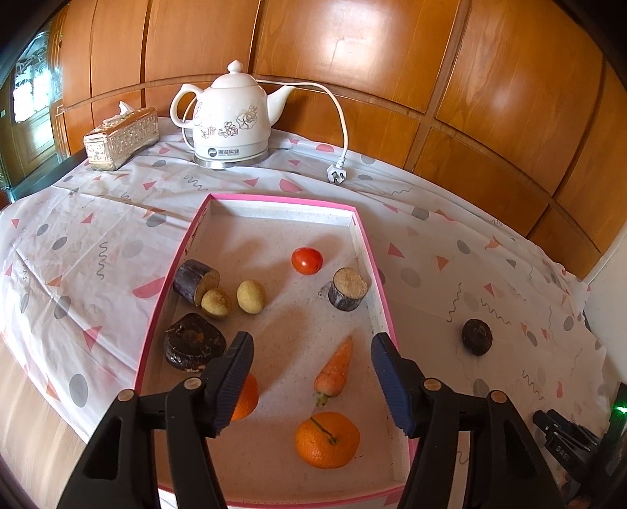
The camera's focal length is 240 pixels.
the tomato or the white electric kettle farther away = The white electric kettle.
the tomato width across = 1.3 inches.
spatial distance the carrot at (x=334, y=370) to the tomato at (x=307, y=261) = 4.2 inches.
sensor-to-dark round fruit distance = 5.8 inches.
